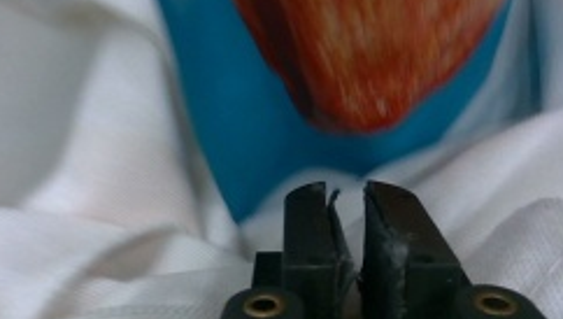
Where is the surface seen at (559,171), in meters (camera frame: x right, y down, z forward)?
(0.058, 0.002, 0.103)

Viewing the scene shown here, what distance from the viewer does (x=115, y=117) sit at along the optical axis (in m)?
0.17

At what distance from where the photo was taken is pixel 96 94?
0.18m

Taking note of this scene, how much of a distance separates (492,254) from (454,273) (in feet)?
0.08

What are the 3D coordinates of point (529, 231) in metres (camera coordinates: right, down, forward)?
(0.046, 0.013, 0.091)

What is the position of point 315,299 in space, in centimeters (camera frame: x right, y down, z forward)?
(0.5, 2.1, 7.6)

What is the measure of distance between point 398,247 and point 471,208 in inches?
1.33

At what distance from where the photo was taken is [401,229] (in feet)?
0.27

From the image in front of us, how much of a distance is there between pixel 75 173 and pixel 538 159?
0.13m

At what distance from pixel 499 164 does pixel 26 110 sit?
0.17 m

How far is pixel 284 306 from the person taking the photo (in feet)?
0.23

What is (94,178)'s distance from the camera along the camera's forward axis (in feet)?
0.53

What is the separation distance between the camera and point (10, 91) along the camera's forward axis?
203 mm

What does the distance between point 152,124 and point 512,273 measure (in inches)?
4.82

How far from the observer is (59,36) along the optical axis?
218 millimetres

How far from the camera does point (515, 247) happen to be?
90mm

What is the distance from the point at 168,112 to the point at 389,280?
11.6 centimetres

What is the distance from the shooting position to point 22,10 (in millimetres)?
230
